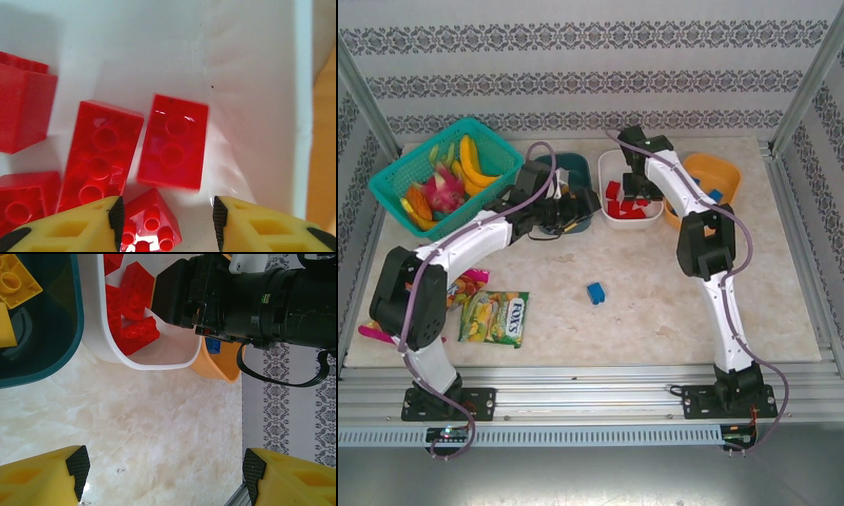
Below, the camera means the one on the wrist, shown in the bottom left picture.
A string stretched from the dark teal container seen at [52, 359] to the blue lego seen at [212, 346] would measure 12.3 in.
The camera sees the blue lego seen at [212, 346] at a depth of 15.8 in.
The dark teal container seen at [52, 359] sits 5.9 in from the camera.
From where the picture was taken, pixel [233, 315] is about 6.9 in away.
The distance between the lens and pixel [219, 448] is 19.3 in.
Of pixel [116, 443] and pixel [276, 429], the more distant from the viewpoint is pixel [276, 429].
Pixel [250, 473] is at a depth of 3.4 in.
